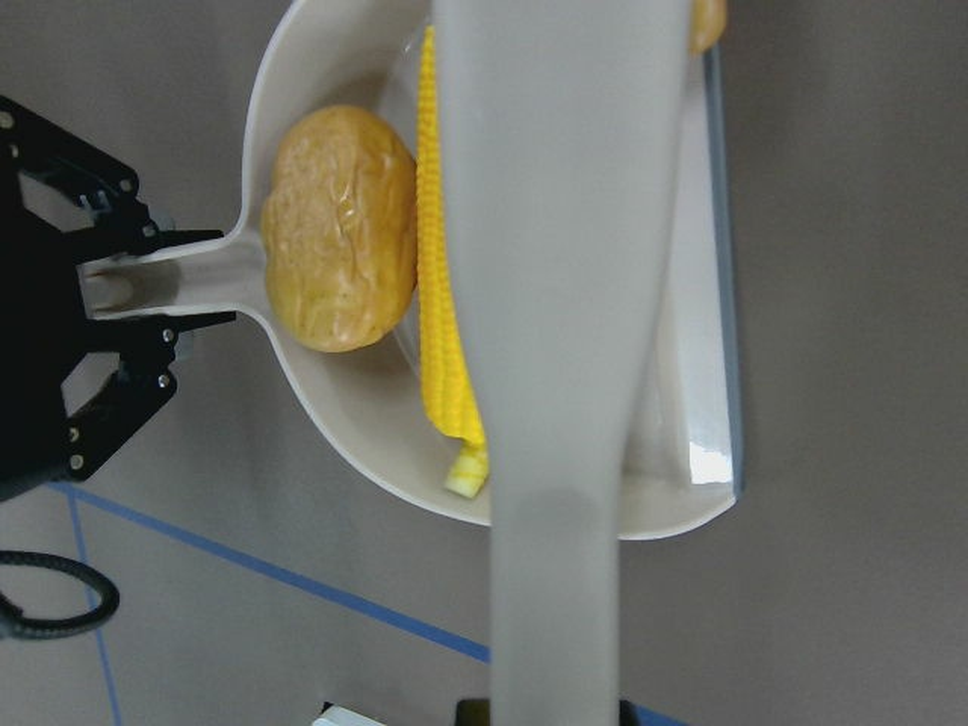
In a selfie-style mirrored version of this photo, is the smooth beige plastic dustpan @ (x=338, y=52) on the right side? yes
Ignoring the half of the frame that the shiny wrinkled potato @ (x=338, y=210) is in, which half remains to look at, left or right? right
